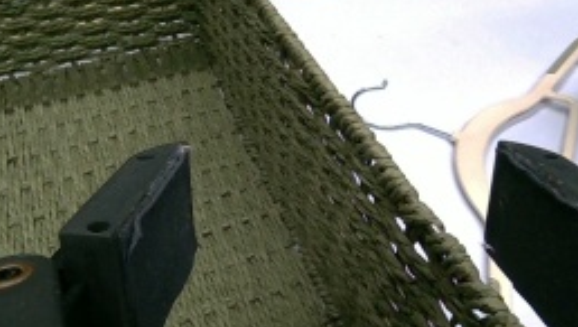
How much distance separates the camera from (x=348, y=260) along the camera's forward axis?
0.199 meters

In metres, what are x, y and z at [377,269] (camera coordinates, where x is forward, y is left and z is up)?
(0.173, -0.032, -0.039)

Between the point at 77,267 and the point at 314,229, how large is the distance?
166 millimetres

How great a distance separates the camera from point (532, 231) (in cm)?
8.8

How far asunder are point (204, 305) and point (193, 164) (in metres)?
0.098

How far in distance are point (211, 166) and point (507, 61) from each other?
0.854 ft

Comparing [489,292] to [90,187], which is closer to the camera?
[489,292]

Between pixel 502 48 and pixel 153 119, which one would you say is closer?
pixel 153 119

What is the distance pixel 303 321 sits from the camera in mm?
235

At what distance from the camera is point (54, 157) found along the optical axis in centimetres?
31.2

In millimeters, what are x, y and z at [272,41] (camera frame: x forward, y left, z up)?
(218, 7, 54)

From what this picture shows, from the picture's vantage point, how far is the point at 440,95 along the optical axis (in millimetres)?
365

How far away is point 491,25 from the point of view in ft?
1.420

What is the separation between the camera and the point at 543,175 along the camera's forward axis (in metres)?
0.086

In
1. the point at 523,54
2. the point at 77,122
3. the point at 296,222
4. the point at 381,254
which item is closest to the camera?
the point at 381,254

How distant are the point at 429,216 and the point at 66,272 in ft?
0.312

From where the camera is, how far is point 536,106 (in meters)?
0.358
